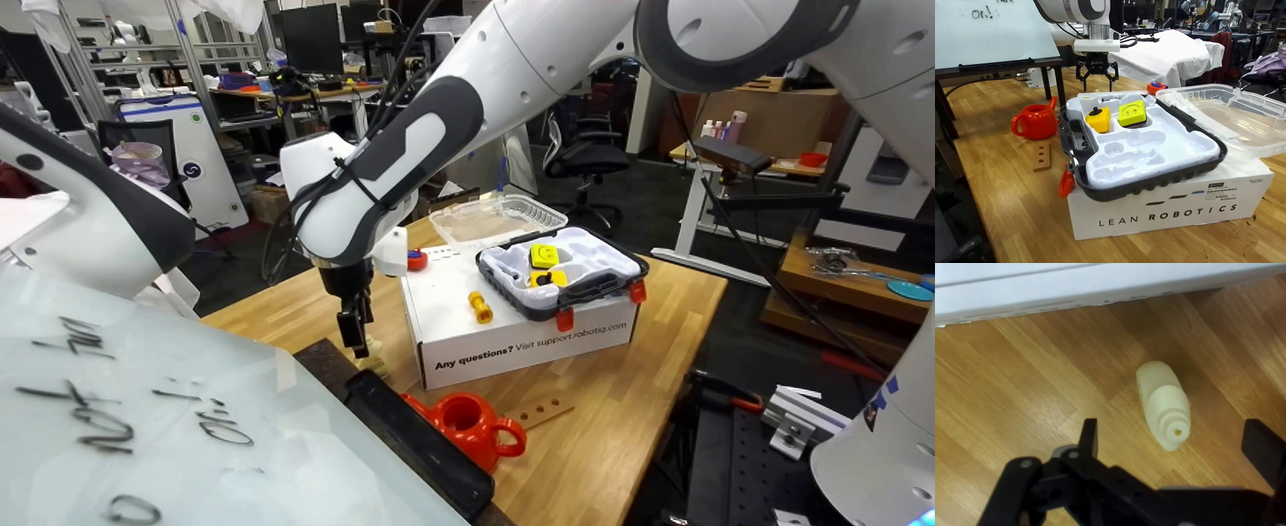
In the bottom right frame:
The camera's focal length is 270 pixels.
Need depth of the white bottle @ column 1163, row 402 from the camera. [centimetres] 15.6
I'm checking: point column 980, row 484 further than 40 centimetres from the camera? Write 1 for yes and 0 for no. 0
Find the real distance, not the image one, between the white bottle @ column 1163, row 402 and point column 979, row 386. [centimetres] 16.6
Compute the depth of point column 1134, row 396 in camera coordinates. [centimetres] 23.6
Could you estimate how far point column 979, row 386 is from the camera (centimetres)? 23.7
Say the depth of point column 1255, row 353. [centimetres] 22.4
